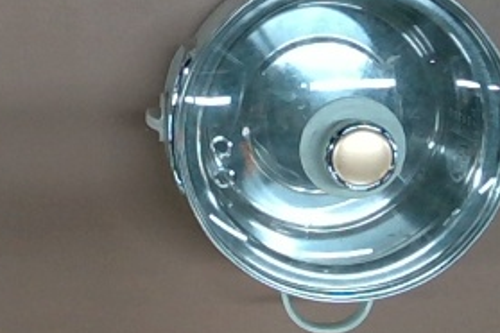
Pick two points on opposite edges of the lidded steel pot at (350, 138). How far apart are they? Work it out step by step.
Physical span ~ 24.1 cm
Edges: (206, 234), (477, 26)
Span in the image = sqrt((477 - 206)**2 + (234 - 26)**2) = 342 px
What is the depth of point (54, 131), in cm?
63.2
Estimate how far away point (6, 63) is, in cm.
62.5
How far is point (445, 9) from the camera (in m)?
0.476
